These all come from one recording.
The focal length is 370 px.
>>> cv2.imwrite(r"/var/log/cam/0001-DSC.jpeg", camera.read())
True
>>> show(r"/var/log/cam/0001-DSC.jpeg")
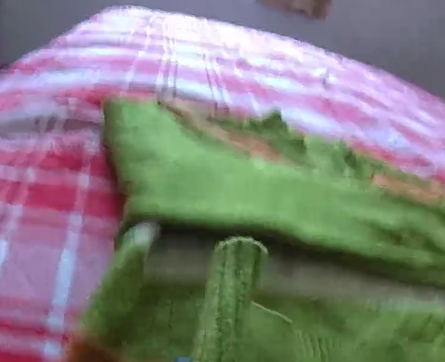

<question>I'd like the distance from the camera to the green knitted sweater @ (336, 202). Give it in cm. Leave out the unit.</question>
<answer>27.9</answer>
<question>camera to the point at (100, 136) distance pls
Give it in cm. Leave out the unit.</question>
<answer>29.3</answer>
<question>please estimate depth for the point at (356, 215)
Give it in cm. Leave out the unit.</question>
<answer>27.0</answer>
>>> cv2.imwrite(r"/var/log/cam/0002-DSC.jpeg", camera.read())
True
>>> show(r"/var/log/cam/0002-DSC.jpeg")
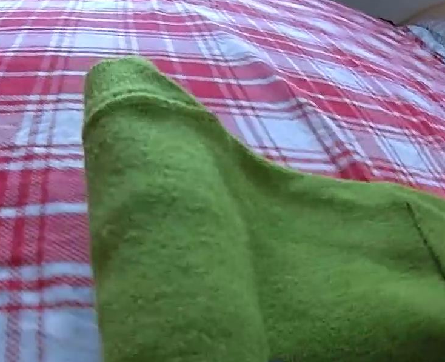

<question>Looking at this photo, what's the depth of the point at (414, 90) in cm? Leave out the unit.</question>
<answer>61.9</answer>
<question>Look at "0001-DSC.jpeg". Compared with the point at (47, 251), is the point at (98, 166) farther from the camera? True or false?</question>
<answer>true</answer>
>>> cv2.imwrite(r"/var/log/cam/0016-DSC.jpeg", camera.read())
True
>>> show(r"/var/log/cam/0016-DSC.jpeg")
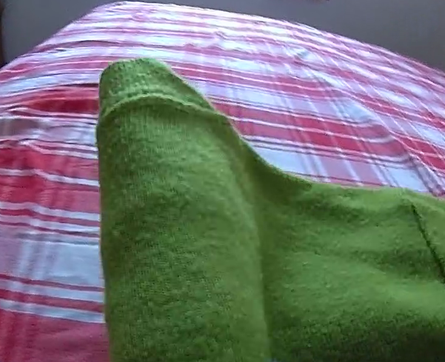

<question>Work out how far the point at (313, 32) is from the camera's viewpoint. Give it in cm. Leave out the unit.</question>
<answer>123.9</answer>
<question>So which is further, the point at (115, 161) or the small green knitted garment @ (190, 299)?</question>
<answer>point at (115, 161)</answer>
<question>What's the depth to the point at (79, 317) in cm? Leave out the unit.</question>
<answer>18.8</answer>
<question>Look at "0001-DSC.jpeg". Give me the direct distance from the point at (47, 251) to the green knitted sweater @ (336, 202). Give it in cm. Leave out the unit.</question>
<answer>20.7</answer>
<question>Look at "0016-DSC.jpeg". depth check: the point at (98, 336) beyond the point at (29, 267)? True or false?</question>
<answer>false</answer>
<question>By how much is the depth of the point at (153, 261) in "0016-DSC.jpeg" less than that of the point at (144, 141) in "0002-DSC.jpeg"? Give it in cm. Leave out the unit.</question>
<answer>3.6</answer>
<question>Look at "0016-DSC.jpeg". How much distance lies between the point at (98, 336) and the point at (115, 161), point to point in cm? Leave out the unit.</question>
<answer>11.0</answer>
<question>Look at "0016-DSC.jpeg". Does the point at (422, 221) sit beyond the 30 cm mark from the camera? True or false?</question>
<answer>false</answer>
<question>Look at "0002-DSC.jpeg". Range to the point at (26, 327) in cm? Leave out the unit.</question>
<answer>13.2</answer>
